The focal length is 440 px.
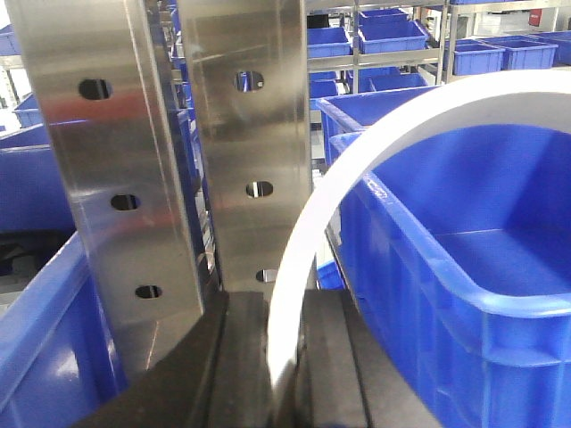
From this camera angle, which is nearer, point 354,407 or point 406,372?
point 354,407

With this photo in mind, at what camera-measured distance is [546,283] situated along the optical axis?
19.05 inches

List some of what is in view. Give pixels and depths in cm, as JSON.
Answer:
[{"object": "PVC pipe", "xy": [298, 259], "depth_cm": 10.4}, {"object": "blue bin", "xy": [500, 308], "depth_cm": 19.5}]

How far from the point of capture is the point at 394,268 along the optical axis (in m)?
0.337

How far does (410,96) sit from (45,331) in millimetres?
936

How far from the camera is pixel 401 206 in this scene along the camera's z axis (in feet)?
1.069

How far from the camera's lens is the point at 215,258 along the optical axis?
225 millimetres

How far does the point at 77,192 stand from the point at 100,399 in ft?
0.481

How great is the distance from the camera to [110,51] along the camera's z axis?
16.3 centimetres

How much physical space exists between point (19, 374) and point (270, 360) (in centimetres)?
14.2

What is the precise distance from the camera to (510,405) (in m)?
0.216

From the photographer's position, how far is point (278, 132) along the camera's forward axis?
0.606 ft

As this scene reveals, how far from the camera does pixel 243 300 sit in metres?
0.105

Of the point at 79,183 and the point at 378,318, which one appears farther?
the point at 378,318

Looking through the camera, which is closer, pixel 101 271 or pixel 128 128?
pixel 128 128

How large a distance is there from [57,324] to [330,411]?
18.9cm

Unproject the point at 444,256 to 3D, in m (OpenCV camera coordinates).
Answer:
(0.092, 0.034, 0.245)

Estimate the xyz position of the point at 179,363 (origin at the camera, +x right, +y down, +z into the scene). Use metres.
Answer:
(-0.018, 0.031, 0.081)
